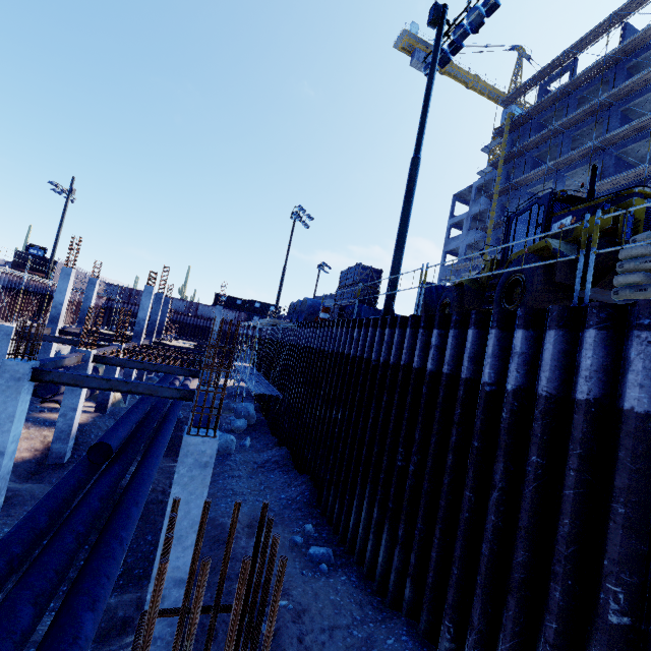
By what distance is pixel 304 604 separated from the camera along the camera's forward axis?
6.23 meters

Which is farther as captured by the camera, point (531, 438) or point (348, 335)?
point (348, 335)

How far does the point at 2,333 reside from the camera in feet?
54.7

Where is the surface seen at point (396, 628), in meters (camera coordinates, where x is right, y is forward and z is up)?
(1.24, 5.70, -5.30)

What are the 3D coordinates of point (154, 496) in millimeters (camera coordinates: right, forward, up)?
(-6039, 11469, -6039)

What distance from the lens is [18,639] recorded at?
4.66m

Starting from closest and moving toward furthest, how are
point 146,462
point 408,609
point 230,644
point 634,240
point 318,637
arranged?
1. point 230,644
2. point 634,240
3. point 318,637
4. point 408,609
5. point 146,462

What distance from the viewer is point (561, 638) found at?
371 cm

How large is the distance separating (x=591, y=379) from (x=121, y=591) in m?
11.1

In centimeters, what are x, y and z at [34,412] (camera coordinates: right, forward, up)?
(-1408, 1573, -420)

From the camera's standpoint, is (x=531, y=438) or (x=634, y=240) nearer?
(x=531, y=438)

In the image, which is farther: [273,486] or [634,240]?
[273,486]

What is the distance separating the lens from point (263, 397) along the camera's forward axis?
73.6 feet

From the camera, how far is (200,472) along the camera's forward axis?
5.78m

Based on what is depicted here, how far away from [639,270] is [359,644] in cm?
737

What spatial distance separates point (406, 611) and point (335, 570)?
2088 millimetres

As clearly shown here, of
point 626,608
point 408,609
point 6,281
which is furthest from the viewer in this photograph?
point 6,281

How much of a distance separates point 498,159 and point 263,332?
109ft

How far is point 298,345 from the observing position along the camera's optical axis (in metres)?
17.1

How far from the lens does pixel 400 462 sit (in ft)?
23.3

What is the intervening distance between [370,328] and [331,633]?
6765mm

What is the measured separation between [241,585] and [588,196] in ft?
34.2

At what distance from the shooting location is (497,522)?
472 centimetres
